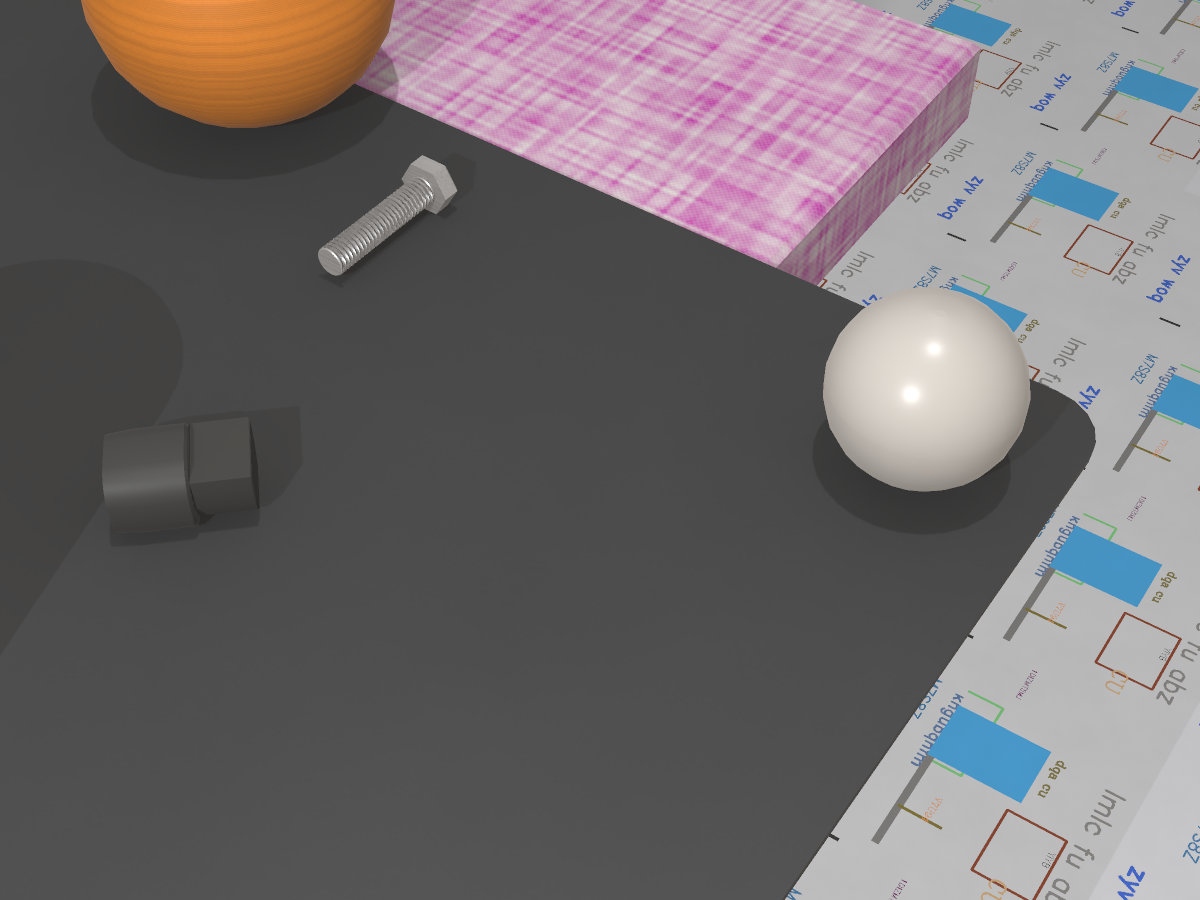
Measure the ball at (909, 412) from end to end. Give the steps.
Real size ≈ 4.2 cm
Edge pixels: (869, 474), (983, 303)
Apparent size = sqrt((983 - 869)^2 + (474 - 303)^2) = 206 px
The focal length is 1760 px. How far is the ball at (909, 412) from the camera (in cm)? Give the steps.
Distance = focal length * real size / apparent size = 1760 * 4.2 / 206 = 35.9 cm
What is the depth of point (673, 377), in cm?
40.3
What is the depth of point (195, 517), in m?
0.365
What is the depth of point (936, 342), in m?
0.350
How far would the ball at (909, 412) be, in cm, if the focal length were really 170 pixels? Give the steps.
Distance = focal length * real size / apparent size = 170 * 4.2 / 206 = 3.5 cm
